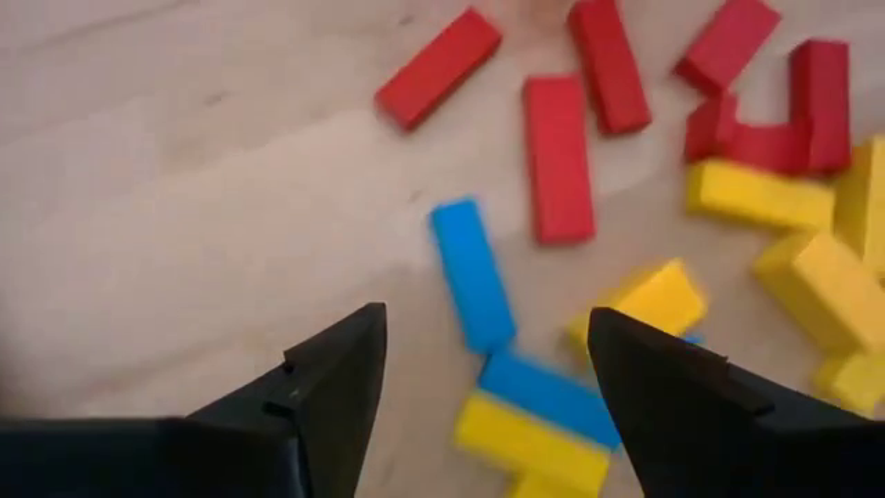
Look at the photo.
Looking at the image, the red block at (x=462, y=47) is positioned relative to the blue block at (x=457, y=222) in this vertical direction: up.
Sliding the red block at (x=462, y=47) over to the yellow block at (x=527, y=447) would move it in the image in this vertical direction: down.
